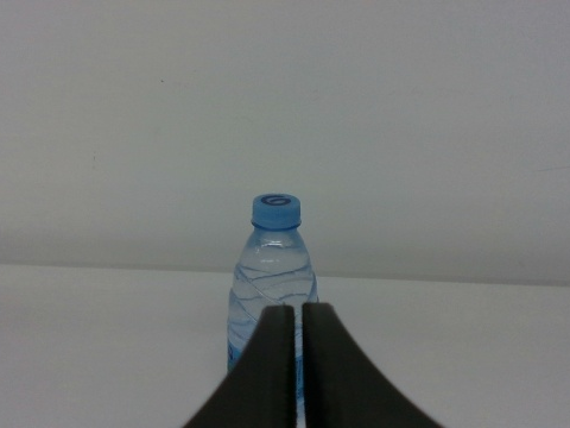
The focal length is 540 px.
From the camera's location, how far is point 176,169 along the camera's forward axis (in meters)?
0.615

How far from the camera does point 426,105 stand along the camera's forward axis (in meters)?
0.584

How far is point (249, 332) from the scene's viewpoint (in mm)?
349

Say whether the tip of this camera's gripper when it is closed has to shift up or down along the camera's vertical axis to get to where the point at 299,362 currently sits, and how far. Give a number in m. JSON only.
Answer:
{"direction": "down", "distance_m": 0.023}

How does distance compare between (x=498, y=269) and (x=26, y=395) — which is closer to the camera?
(x=26, y=395)

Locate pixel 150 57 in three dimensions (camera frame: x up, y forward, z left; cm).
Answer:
(16.6, 57.0, 14.3)

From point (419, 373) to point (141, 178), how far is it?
0.371 meters

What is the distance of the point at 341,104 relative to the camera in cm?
58.4

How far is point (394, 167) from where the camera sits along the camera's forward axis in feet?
1.997

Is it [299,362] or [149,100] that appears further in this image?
[149,100]

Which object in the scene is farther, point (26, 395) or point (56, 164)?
point (56, 164)

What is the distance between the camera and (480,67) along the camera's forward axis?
1.865ft

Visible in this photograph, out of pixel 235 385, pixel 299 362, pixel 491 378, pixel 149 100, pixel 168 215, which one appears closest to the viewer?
pixel 235 385

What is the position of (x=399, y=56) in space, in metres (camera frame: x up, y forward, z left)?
(0.164, 0.565, -0.120)

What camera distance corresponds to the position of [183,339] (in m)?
0.482

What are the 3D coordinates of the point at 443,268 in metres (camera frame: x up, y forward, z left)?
(-0.065, 0.653, -0.191)

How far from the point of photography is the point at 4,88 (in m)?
0.586

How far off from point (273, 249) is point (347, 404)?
0.262 meters

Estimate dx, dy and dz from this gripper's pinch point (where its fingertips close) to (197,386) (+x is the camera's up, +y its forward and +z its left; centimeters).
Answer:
(-10.3, 30.2, 7.4)

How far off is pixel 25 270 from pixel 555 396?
1.747 ft

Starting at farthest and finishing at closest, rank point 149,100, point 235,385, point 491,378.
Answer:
point 149,100 → point 491,378 → point 235,385

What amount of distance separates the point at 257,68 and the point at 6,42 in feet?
0.879

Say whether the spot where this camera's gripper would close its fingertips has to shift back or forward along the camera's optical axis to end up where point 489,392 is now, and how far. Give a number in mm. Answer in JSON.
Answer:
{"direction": "forward", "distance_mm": 306}

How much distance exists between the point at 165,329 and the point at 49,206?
25.0 cm

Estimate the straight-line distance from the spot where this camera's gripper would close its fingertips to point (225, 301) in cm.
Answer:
44.0

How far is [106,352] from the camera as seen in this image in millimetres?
456

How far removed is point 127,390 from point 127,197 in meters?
0.275
